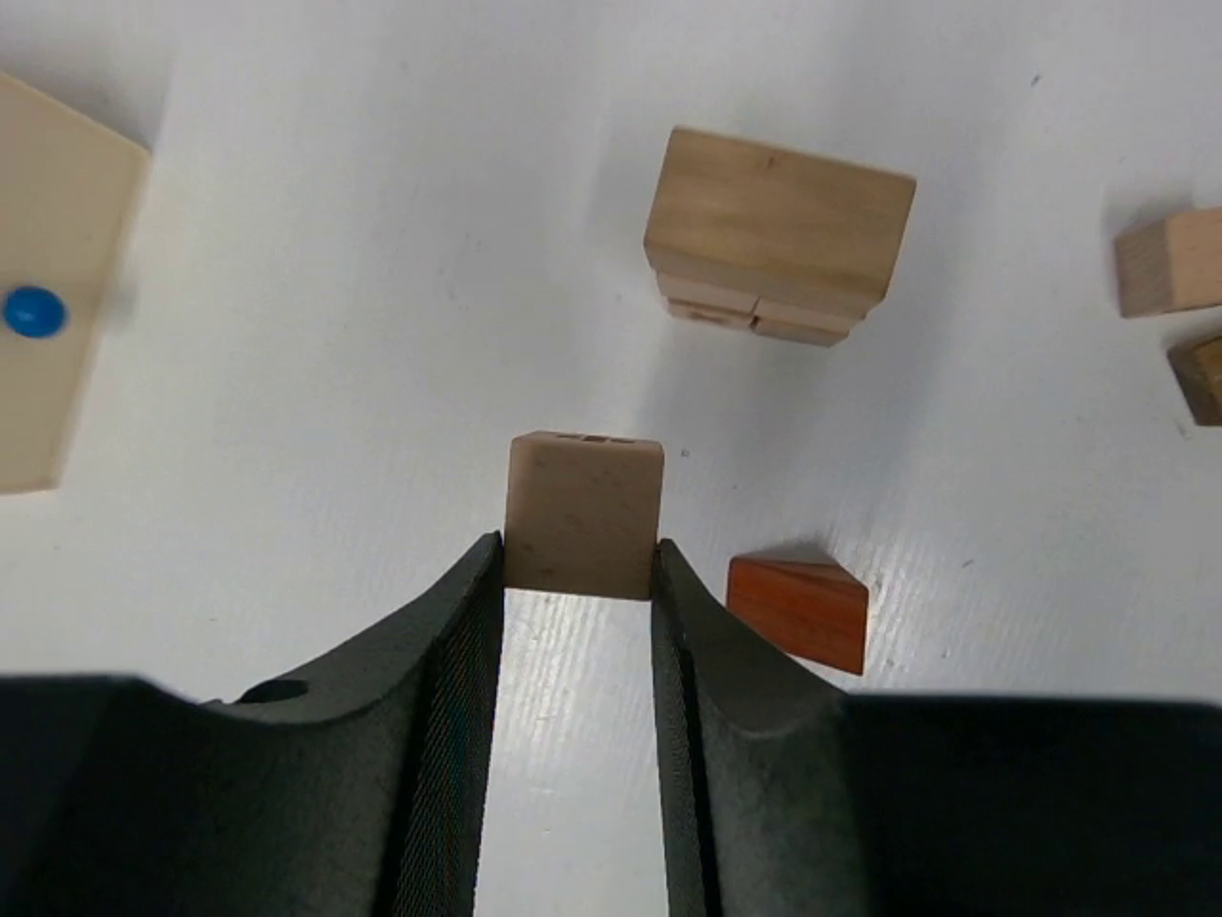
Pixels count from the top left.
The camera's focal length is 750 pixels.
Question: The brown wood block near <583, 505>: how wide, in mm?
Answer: 30 mm.

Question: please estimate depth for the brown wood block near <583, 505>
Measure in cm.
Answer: 15.0 cm.

